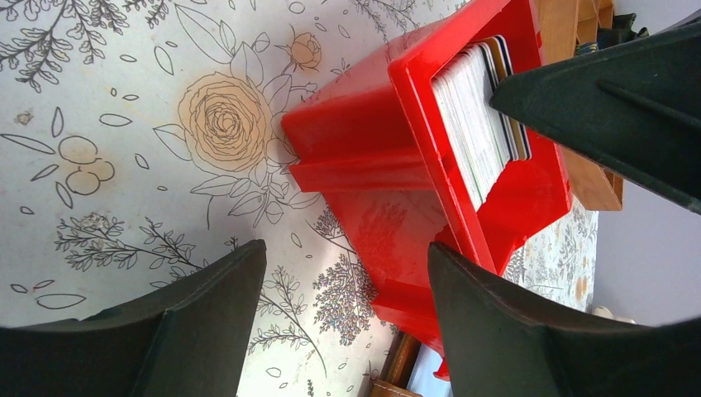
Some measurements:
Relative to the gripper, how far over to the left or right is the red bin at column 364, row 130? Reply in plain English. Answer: For the fingers to line up with the red bin, the hand should shift 0.006 meters to the right.
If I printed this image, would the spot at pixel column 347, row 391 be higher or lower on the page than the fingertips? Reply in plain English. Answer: The spot at pixel column 347, row 391 is lower in the image.
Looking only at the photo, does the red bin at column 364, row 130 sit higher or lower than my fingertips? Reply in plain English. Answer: The red bin at column 364, row 130 is higher in the photo.
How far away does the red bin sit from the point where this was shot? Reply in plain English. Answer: The image puts the red bin at a depth of 0.127 meters.
